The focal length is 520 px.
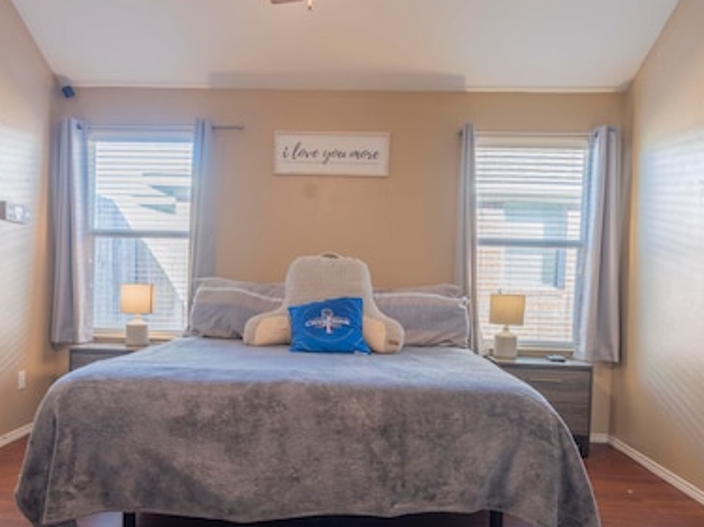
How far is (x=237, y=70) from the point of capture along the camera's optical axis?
3.47 metres

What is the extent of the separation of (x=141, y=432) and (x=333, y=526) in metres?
0.92

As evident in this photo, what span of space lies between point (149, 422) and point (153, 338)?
6.40 feet

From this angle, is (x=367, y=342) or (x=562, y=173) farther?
(x=562, y=173)

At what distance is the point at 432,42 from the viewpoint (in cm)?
324

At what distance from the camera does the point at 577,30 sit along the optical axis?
313 centimetres

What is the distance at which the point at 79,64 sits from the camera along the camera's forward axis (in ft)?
11.4

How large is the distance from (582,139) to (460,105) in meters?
0.85

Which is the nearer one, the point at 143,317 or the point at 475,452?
the point at 475,452

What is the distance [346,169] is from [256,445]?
2.24 meters

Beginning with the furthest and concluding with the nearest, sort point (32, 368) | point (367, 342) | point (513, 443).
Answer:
point (32, 368)
point (367, 342)
point (513, 443)

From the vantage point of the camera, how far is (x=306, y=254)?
11.7ft

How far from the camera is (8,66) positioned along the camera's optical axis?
3.10m

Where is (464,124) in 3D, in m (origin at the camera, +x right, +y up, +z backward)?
(0.76, 0.93, -3.53)

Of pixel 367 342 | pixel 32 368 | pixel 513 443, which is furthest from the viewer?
pixel 32 368

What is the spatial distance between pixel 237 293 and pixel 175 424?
147 centimetres

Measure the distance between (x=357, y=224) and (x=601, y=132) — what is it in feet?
5.54

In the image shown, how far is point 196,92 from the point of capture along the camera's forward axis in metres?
3.61

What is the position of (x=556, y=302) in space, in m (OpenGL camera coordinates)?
(1.42, -0.28, -3.58)

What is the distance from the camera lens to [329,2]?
3.05 m

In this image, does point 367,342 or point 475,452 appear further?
point 367,342

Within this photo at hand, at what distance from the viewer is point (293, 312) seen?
278 cm

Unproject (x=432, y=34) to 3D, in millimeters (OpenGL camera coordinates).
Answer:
(489, 1388, -3192)
